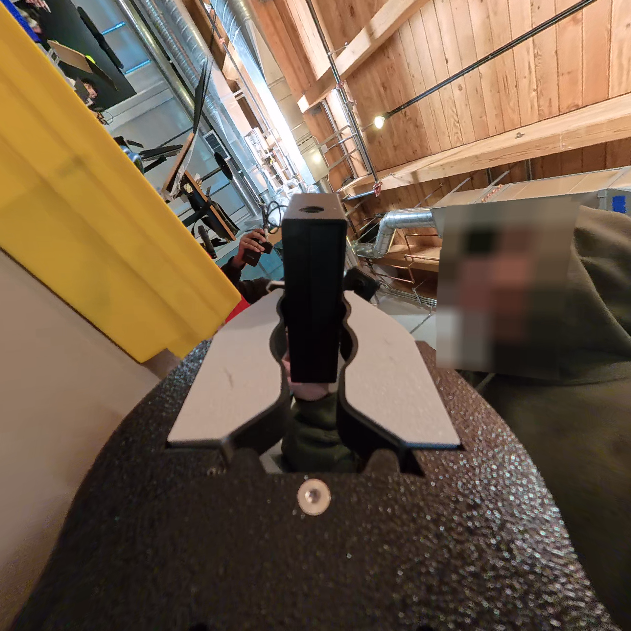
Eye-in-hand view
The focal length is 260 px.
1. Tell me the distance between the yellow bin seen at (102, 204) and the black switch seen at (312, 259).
0.6 ft
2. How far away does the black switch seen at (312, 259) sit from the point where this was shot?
0.3 ft
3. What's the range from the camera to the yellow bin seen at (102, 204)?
0.6 ft
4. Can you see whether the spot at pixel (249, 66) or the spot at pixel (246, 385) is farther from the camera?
The spot at pixel (249, 66)
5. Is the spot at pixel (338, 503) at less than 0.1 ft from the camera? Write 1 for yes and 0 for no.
0
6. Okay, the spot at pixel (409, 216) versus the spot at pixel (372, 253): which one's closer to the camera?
The spot at pixel (409, 216)
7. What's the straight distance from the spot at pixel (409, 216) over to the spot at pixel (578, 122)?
4.2 ft
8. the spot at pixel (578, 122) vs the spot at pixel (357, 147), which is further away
The spot at pixel (357, 147)
